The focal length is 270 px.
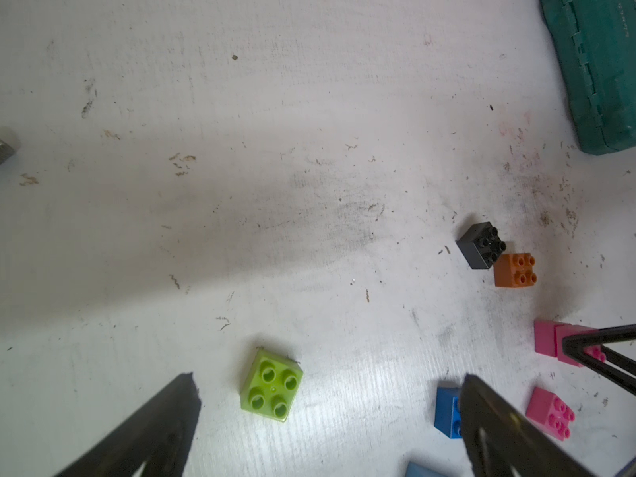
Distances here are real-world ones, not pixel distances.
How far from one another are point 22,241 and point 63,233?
1.9cm

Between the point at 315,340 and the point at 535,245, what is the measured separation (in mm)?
275

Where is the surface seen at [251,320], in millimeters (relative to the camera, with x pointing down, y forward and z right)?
(56, 195, -48)

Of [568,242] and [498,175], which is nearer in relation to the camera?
[498,175]

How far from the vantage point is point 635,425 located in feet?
1.049

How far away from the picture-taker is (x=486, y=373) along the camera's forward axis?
0.840 ft

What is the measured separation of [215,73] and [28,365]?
21.1cm

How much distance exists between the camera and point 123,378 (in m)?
0.169

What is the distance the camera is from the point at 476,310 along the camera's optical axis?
0.260 m

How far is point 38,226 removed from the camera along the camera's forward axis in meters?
0.165

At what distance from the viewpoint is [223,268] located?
0.193 meters

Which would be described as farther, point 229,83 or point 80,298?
point 229,83

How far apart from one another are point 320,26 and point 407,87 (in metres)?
0.097

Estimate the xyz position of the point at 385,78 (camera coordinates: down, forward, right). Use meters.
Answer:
(-0.144, 0.253, 0.065)

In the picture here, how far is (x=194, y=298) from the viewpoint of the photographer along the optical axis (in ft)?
0.608

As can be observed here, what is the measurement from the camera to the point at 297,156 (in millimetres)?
218

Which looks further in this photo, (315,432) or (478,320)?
(478,320)
